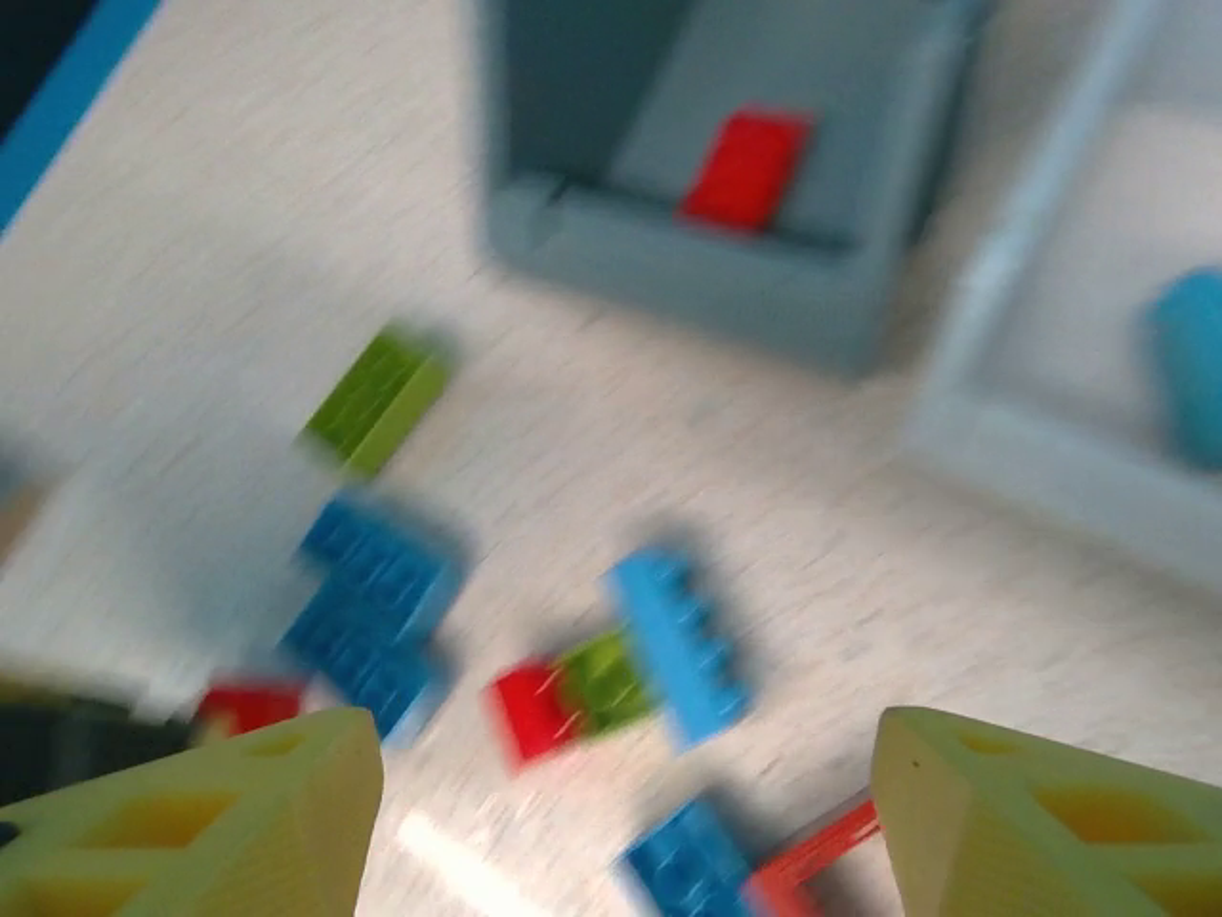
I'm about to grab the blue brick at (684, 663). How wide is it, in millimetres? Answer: 24 mm.
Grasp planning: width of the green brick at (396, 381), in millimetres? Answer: 36 mm.
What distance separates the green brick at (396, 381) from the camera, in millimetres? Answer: 317 mm.
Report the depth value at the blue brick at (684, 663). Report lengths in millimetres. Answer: 240 mm.
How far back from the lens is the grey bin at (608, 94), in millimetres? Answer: 310 mm.
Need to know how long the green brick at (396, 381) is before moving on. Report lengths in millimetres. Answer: 61 mm.
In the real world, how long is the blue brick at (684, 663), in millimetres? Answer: 63 mm.
